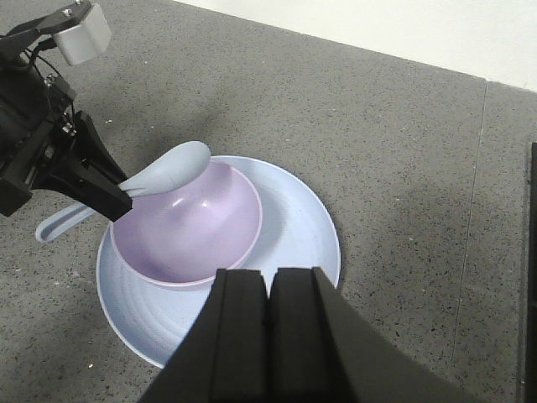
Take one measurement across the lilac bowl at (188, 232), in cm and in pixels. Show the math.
True span ~ 12.5 cm
Edge pixels: (125, 264), (259, 199)
Span in pixels = sqrt((259 - 125)**2 + (264 - 199)**2) = 149 px
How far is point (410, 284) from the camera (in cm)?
39.7
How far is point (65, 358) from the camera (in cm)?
35.0
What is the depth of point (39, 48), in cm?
27.0
